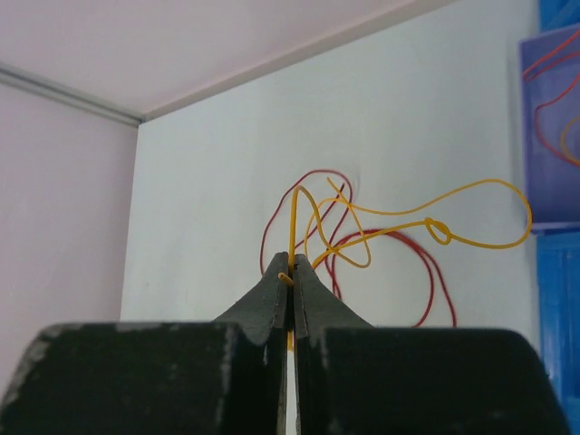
<question>Which of these is closer to the viewer: the point at (347, 192) or the point at (467, 314)?</question>
<answer>That would be the point at (467, 314).</answer>
<question>What is the depth value of the point at (33, 129)? No need to be exact.</question>
<answer>726 mm or so.</answer>
<question>From where this photo was taken, how far away is the point at (456, 262)? No need to be exact.</question>
<answer>About 384 mm.</answer>
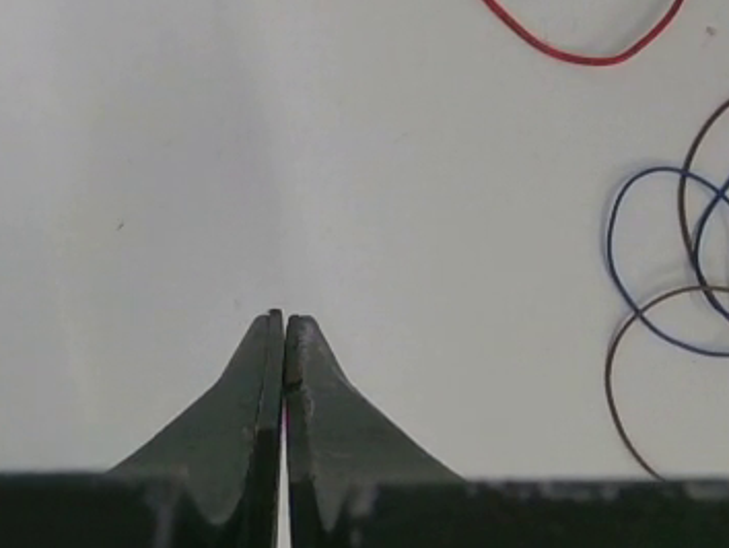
<question>Which of these is closer to the viewer: the point at (196, 169) or the point at (256, 456)?</question>
<answer>That would be the point at (256, 456).</answer>
<question>What is the depth value of the point at (709, 408)? No need to be exact.</question>
<answer>349 mm or so.</answer>
<question>From where this photo was taken, how far away is the point at (200, 106)? No need to be exact.</question>
<answer>About 313 mm.</answer>
